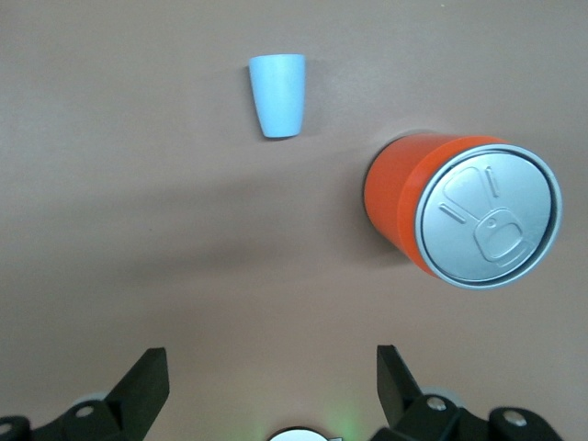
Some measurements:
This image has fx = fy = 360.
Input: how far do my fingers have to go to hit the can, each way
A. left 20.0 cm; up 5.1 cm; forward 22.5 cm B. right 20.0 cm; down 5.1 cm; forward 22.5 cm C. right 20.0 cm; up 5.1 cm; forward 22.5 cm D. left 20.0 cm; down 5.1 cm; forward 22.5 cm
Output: C
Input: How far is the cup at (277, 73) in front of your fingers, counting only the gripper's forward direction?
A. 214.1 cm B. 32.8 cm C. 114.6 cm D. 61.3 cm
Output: B
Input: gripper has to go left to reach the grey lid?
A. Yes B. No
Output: B
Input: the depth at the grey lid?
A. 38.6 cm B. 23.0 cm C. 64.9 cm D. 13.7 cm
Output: A
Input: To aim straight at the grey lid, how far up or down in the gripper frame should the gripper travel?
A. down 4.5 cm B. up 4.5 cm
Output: B
